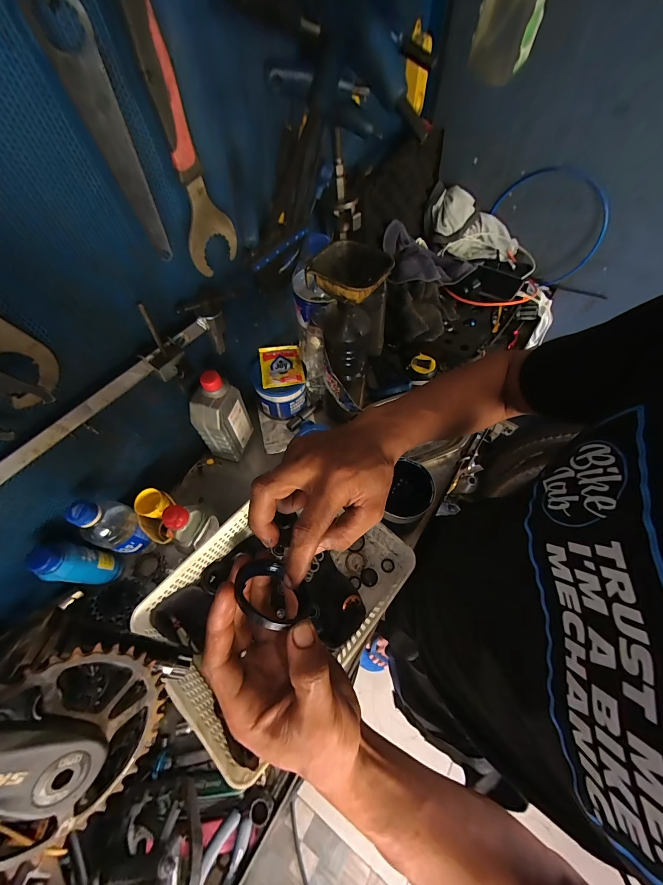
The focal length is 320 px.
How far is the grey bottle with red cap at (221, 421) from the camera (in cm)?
55.1
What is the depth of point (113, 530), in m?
0.449
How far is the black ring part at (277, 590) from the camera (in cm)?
23.1
